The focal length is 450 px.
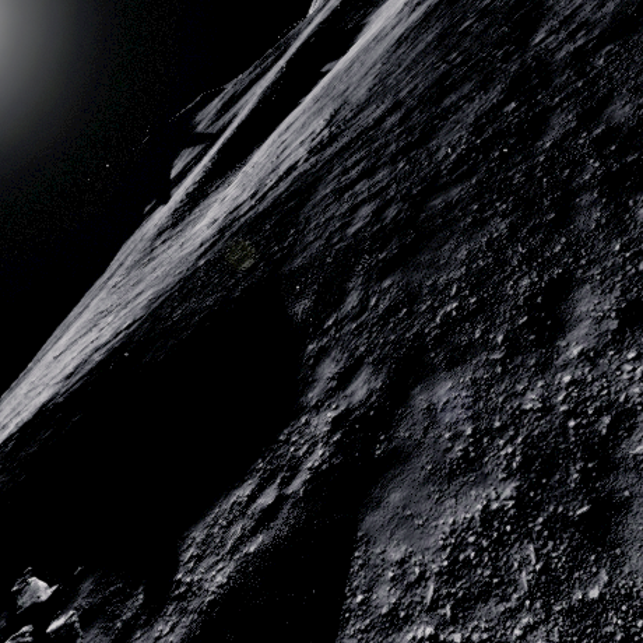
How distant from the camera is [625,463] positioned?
4036mm

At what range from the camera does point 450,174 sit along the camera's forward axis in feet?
28.7

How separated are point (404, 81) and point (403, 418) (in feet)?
38.8

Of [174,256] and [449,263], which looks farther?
[174,256]

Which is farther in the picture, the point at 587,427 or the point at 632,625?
the point at 587,427

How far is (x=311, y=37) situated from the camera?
43.8 m

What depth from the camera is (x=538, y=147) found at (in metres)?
7.45

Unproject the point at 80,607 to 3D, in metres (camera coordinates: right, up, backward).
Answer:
(-4.12, -4.88, -7.79)

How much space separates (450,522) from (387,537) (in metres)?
0.81

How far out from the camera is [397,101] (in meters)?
13.2

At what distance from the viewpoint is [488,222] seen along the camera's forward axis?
7.20 meters

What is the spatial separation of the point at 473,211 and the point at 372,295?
2.26m

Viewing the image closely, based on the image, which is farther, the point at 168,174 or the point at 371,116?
the point at 168,174

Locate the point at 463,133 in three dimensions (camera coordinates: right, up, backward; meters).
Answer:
(3.03, 4.01, -9.42)

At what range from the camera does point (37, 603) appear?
8228mm

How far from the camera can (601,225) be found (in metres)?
5.76

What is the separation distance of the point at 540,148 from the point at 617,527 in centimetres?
602

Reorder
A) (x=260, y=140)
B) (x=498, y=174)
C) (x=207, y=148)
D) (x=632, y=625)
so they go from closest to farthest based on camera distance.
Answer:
(x=632, y=625) → (x=498, y=174) → (x=260, y=140) → (x=207, y=148)

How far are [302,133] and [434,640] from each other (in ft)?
61.1

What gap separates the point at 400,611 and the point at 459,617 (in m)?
0.65

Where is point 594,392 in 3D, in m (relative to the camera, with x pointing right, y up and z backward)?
(2.86, -0.73, -4.60)

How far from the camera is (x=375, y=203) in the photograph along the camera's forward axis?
33.1 feet

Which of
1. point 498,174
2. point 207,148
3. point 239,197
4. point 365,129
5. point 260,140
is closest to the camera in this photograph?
point 498,174
